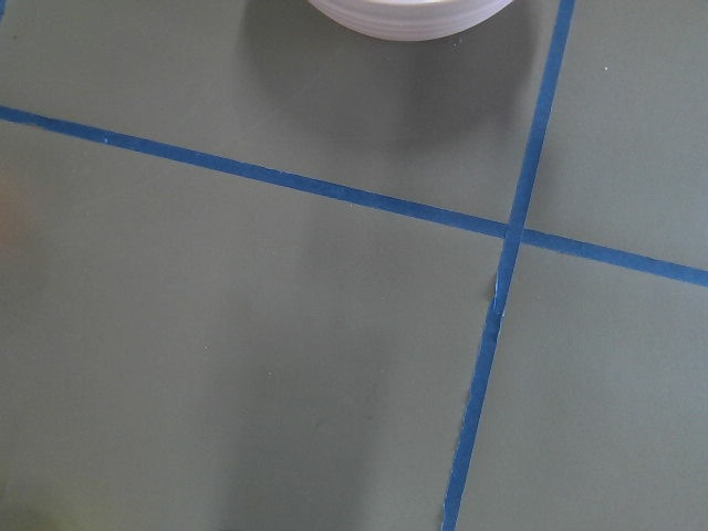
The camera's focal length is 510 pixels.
<question>Pixel (x=108, y=285) from pixel (x=124, y=190), distance, in inches?</question>
<answer>2.6 in</answer>
<question>Pixel (x=69, y=282) closer than 30 in to the lens? Reply YES or NO.</question>
<answer>YES</answer>
<question>Could you estimate how far pixel (x=108, y=285) is from the camera, in inches?</question>
<answer>13.7 in</answer>
<question>How much distance separates the camera from pixel (x=527, y=383), in inches?</question>
<answer>12.8 in</answer>
<question>Is pixel (x=459, y=215) out past 7.7 in from the camera? Reply YES or NO.</question>
<answer>YES</answer>
<question>What's the distance from my viewpoint to pixel (x=142, y=306), in inches?</question>
<answer>13.6 in</answer>
<question>distance from camera to pixel (x=124, y=190), in inches?</question>
<answer>14.0 in</answer>
<question>Where along the depth axis is pixel (x=431, y=376), counting from the camera, in inches?</question>
<answer>13.0 in</answer>
